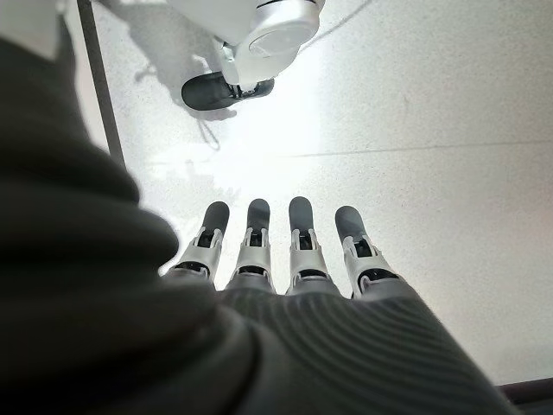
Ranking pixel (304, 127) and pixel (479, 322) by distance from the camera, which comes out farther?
pixel (479, 322)

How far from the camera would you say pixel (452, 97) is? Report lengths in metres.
0.562 metres

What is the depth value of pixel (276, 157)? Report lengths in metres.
0.570 metres

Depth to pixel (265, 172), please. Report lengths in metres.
0.577 metres

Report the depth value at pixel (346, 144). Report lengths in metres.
0.582 metres

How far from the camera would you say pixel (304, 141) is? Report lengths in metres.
0.568 metres

